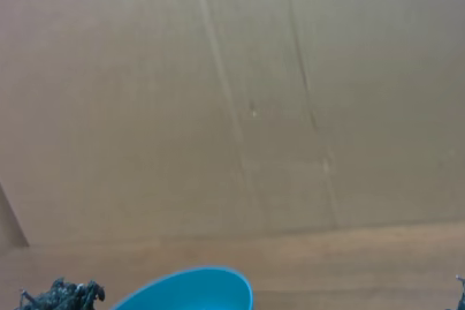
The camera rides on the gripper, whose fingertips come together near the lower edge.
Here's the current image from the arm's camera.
how much left or right till im lined up with the bowl at pixel (210,289)

Left 78 millimetres

how far is the bowl at pixel (210,289) in front of gripper along the direction its pointing

251 millimetres

